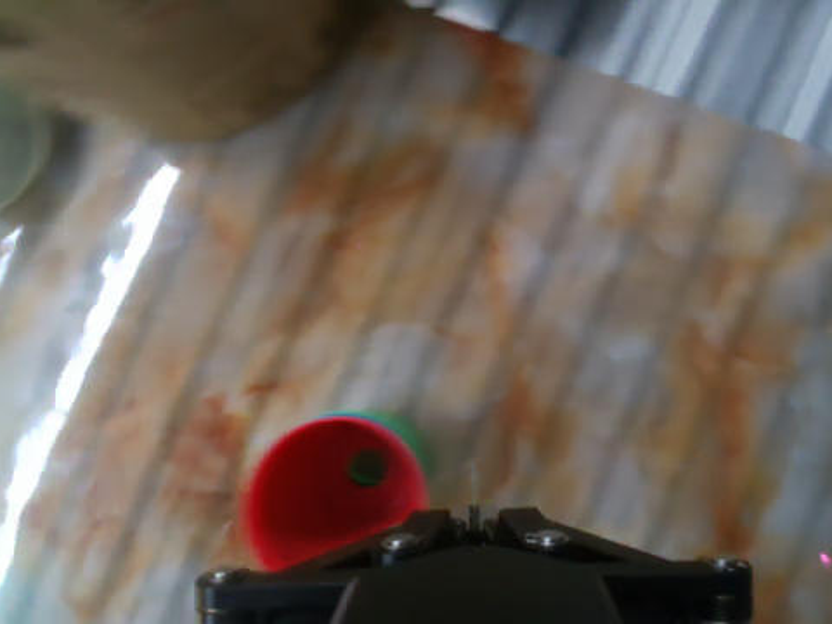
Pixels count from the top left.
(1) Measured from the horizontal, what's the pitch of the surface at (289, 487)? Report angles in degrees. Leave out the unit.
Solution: 79
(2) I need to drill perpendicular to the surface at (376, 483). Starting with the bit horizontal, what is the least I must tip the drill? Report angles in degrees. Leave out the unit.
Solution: 82
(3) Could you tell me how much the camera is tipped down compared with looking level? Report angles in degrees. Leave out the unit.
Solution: 85
